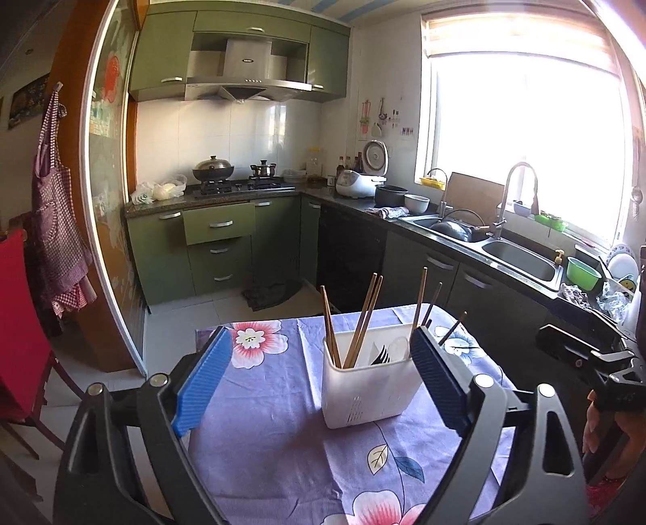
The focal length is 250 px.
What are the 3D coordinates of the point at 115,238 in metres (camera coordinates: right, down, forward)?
(-1.145, -0.143, 1.030)

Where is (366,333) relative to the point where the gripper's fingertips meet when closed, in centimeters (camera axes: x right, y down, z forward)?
(5.9, 5.4, 17.7)

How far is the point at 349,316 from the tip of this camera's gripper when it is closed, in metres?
0.470

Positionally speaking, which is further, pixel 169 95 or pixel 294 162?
pixel 294 162

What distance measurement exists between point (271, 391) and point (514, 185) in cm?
148.9

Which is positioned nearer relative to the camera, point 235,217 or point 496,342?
point 496,342

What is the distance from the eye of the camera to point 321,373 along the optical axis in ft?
1.383

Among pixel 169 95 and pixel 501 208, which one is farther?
pixel 169 95

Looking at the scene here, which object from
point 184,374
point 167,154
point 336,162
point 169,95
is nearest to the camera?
point 184,374

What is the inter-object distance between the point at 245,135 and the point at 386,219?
154.4 cm

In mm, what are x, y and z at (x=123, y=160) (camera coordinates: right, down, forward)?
(-1336, -704, 1174)

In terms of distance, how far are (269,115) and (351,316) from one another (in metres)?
2.074

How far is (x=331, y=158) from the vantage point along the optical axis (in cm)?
217.6

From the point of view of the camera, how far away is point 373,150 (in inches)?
63.62

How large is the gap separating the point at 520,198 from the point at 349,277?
3.742 feet

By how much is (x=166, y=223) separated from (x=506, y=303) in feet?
5.923

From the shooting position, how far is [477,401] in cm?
6.2

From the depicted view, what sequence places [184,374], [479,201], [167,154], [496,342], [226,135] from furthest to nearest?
[226,135]
[167,154]
[479,201]
[496,342]
[184,374]

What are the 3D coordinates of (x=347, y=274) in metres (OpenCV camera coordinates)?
(0.162, 0.062, 1.497)

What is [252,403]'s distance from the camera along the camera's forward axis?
350 mm

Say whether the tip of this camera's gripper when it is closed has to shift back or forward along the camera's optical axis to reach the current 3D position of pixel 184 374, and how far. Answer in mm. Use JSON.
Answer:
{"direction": "back", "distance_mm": 53}

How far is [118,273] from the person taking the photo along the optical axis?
1030 millimetres

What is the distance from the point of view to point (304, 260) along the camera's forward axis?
196.7 centimetres

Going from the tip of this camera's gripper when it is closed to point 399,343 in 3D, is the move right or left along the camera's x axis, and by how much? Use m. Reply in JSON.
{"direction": "right", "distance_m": 0.107}

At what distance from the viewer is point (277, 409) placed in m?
0.345

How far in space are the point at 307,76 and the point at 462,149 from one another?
1.304 m

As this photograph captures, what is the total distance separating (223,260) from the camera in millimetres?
1685
